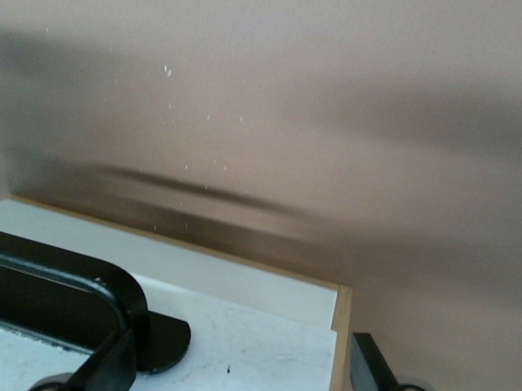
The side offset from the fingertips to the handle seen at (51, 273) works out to 8.2cm left.
